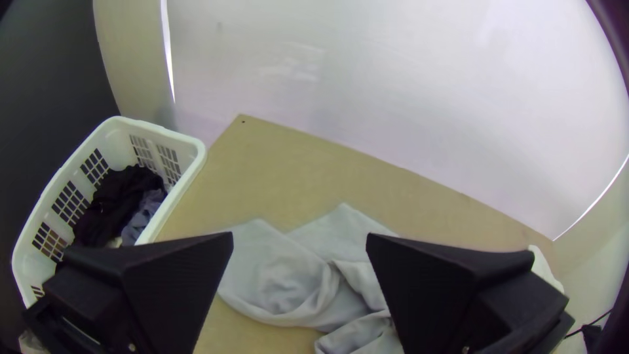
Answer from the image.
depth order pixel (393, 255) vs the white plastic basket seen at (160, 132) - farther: The white plastic basket seen at (160, 132).
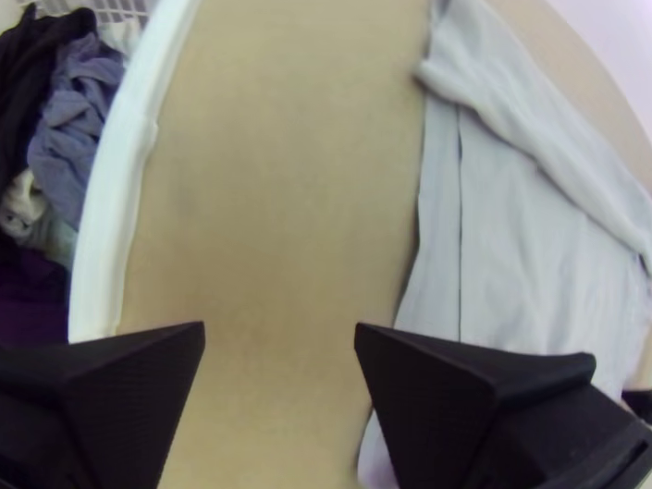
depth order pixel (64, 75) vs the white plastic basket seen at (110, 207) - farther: Pixel (64, 75).
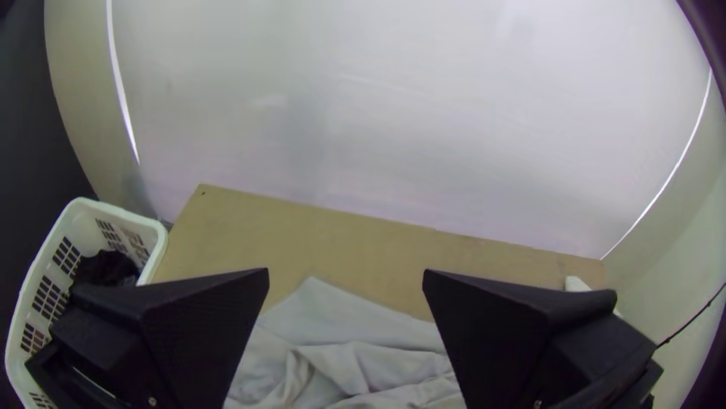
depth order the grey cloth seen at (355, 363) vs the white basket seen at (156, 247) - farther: The white basket.
